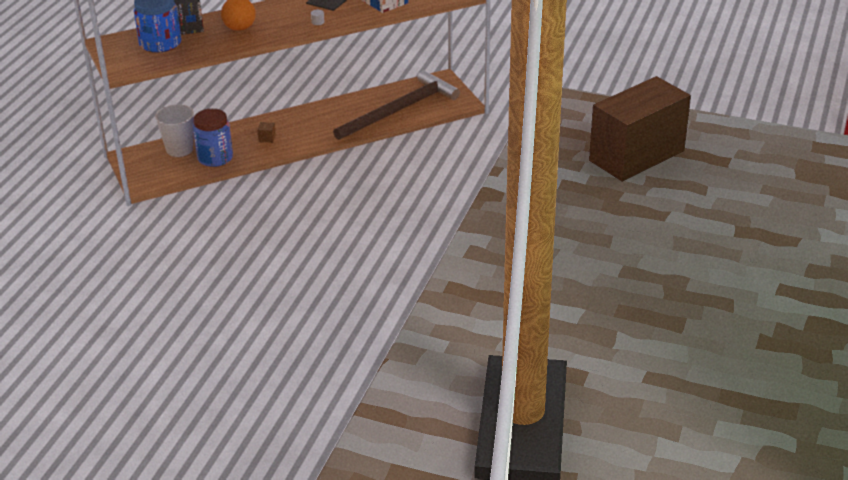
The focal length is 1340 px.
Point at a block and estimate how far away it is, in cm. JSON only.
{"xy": [639, 128], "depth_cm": 107.1}
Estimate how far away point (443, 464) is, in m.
0.85
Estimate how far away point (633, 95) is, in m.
1.09
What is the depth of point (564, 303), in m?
0.97
